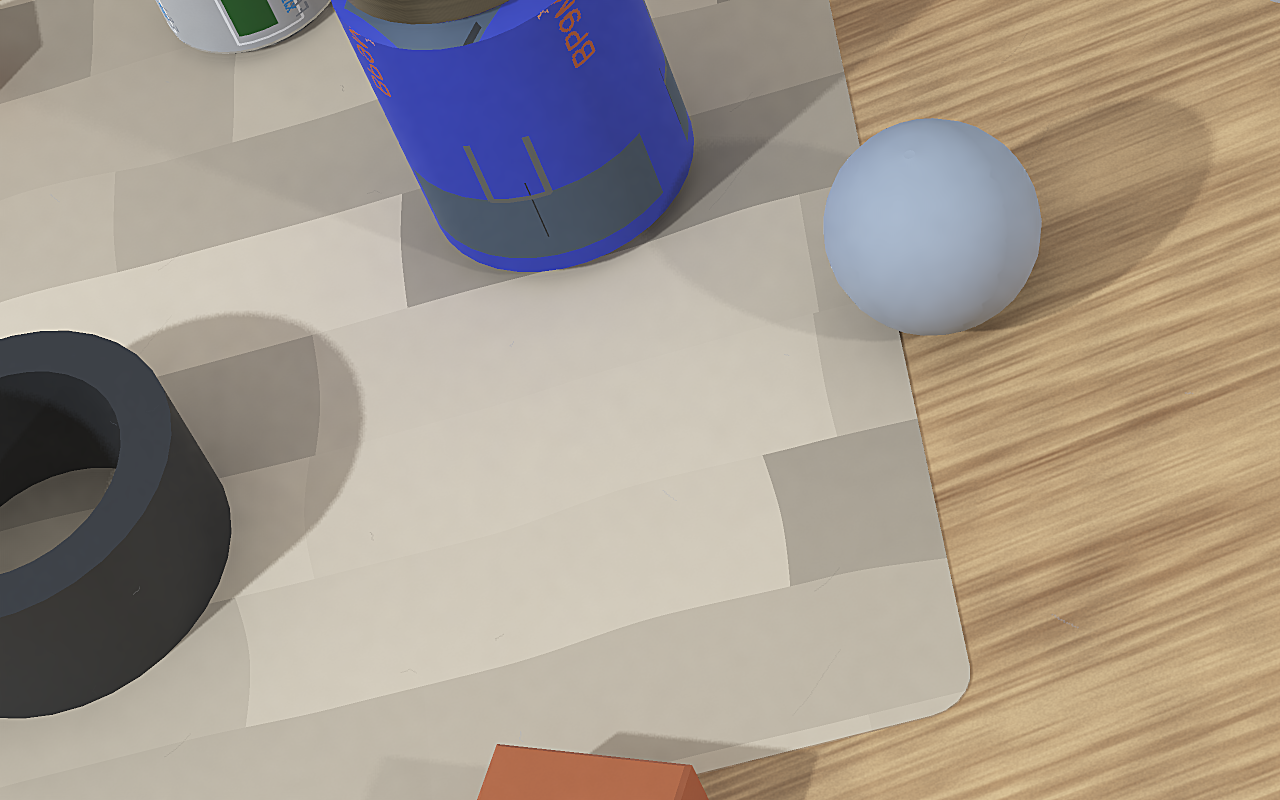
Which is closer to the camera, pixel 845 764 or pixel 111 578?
pixel 845 764

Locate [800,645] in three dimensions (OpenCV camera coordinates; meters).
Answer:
(0.044, 0.067, 0.907)

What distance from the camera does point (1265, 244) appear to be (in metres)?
0.951

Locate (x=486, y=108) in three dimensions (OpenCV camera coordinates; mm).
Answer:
(-44, -84, 958)

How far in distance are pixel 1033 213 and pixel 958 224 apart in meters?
0.028

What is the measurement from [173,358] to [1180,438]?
0.323 meters

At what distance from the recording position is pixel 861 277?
3.051 feet

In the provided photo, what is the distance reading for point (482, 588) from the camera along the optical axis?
3.117 ft

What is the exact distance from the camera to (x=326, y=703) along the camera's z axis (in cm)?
93.9

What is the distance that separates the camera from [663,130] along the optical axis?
3.290 feet

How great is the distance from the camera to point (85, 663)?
951 mm

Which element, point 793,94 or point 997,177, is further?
point 793,94

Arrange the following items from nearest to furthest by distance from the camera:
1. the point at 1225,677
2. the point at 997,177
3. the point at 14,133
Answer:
the point at 1225,677 → the point at 997,177 → the point at 14,133

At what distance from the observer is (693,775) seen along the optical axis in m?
0.859

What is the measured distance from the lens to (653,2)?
1084 mm

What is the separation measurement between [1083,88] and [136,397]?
0.986 feet

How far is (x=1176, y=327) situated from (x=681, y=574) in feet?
0.516

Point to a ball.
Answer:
[932,227]
